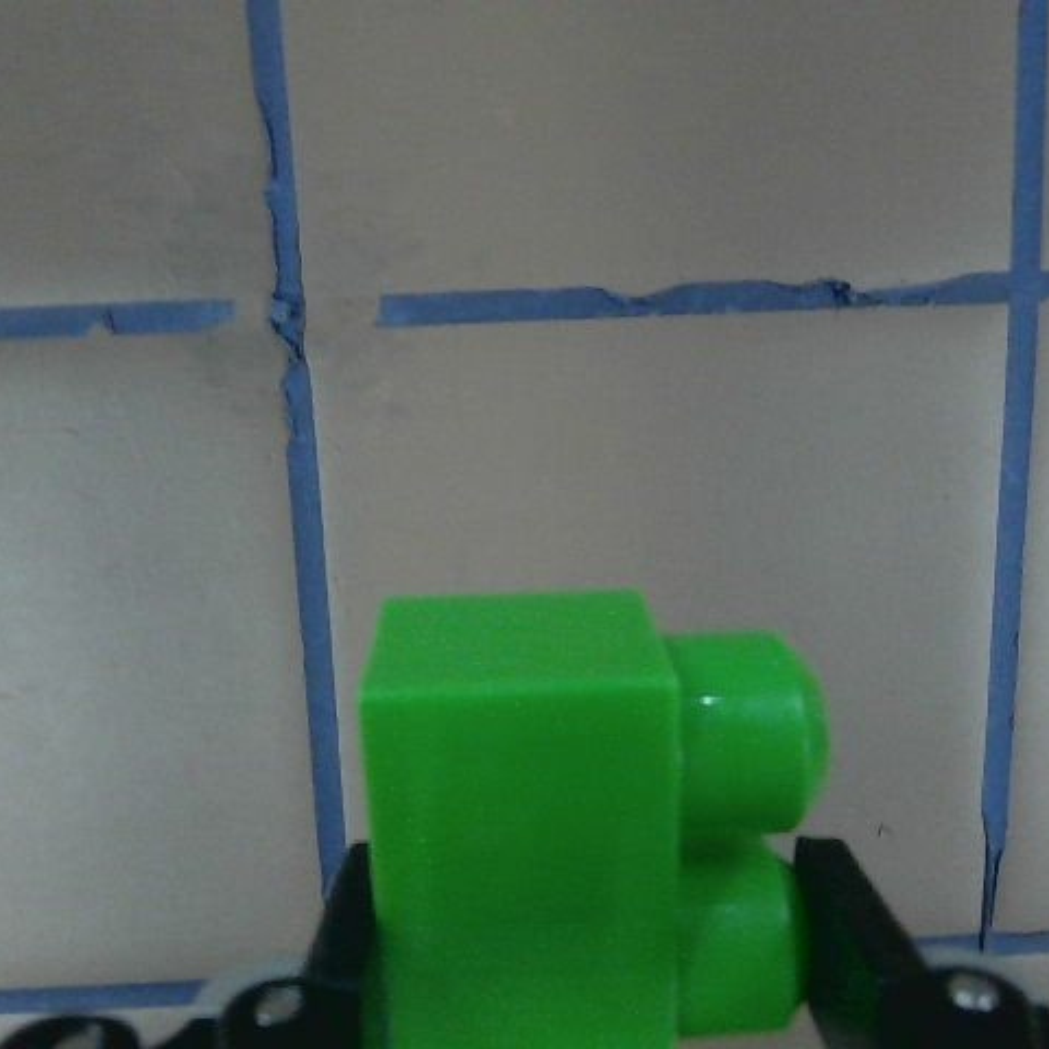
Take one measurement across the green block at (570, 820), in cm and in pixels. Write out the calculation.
Physical size ≈ 5.3 cm
Edge pixels: (372, 820), (794, 820)
Size in pixels = 794 − 372 = 422 px
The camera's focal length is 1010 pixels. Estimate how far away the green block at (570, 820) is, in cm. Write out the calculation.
Distance = focal length × physical size ÷ size in pixels = 1010 × 5.3 ÷ 422 = 12.7 cm
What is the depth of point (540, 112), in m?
0.313
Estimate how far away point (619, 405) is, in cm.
33.3
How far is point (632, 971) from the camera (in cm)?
12.4
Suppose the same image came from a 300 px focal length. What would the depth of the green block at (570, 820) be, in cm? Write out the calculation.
Distance = focal length × physical size ÷ size in pixels = 300 × 5.3 ÷ 422 = 3.8 cm
